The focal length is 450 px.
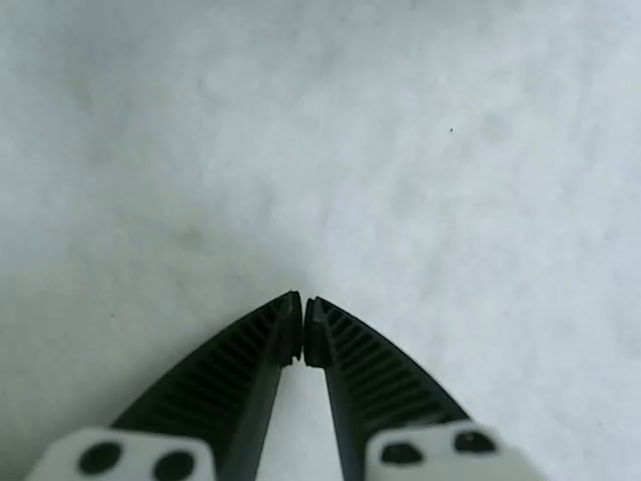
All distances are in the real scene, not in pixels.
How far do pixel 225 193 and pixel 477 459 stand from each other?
9.8 centimetres

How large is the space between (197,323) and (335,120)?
74 mm

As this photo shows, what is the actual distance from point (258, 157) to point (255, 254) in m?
0.029

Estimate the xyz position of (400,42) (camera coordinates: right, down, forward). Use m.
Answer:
(0.023, -0.063, 0.144)

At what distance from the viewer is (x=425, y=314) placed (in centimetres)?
13.8

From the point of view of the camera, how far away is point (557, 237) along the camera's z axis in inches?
5.62

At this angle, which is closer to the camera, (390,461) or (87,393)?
(390,461)

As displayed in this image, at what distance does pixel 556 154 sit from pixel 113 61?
0.140 meters

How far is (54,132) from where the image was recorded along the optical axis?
0.134m

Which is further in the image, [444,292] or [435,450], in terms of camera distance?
[444,292]

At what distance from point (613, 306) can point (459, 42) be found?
9.7 cm

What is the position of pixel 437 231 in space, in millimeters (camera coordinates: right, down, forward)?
(33, -3, 140)

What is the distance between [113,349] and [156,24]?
0.098 meters

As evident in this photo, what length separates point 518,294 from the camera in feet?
0.461

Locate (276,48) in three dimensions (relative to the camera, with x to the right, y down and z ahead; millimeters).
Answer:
(-16, -60, 141)

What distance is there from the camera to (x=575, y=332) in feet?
0.465

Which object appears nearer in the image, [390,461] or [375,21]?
[390,461]

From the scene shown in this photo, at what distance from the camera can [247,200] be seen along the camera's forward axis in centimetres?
13.7

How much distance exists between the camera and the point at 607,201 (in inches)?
5.71

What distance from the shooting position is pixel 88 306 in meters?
0.131

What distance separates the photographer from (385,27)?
0.472 feet
